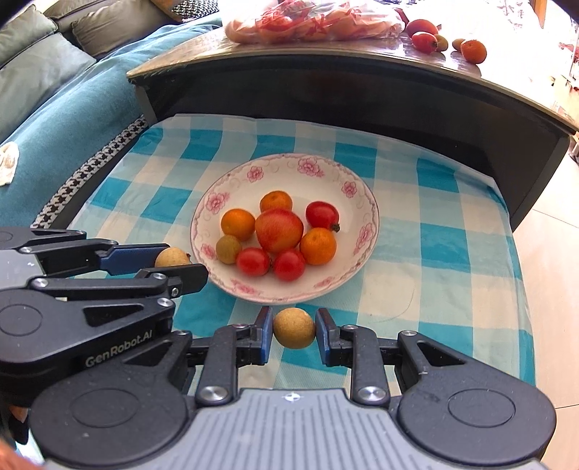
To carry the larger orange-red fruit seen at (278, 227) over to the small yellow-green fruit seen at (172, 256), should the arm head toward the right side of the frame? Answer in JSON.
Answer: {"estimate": "no"}
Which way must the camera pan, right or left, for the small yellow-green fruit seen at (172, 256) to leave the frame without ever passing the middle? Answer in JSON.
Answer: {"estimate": "right"}
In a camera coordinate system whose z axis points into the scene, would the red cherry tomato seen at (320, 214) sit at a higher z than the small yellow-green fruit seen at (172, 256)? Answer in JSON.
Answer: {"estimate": "yes"}
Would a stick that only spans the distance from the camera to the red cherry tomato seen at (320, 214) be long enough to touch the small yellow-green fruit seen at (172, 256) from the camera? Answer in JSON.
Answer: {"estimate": "yes"}
